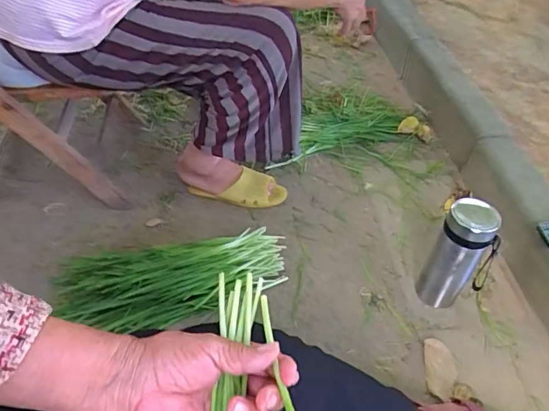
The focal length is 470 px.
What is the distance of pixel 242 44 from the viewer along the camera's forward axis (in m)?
0.794

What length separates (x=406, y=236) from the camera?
105.5 centimetres

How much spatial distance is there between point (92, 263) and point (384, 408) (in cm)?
65.1

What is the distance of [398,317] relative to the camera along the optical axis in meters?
0.919

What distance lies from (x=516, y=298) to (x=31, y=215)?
106.9 centimetres

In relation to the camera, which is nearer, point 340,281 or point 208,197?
point 340,281

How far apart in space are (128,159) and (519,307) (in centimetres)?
97.2

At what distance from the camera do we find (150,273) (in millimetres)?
915

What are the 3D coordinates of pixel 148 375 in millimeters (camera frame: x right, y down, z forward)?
(-93, 125, 346)

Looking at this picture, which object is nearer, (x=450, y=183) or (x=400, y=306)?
(x=400, y=306)

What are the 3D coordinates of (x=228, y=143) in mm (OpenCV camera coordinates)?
(-97, -131, 990)

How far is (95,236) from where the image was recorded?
1.029 m

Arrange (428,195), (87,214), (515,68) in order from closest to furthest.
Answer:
(87,214) → (428,195) → (515,68)

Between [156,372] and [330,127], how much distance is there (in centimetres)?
104.7

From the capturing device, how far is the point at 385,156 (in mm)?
1291

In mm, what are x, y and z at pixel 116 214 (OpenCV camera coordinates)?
(-359, 21, 1068)

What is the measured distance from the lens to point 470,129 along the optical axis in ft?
3.871

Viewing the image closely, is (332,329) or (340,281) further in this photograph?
(340,281)

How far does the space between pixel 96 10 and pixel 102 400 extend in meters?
0.641

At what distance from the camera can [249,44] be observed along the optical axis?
31.35 inches

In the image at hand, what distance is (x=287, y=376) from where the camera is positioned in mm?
355

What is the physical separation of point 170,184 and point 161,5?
46.3cm

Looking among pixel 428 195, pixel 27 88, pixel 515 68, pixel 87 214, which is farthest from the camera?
pixel 515 68
